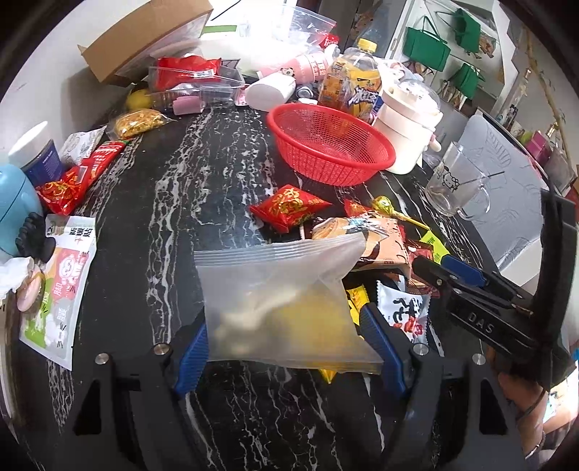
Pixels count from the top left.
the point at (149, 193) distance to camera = 0.21 meters
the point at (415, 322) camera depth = 0.15 meters
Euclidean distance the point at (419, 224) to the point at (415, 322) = 0.17 meters
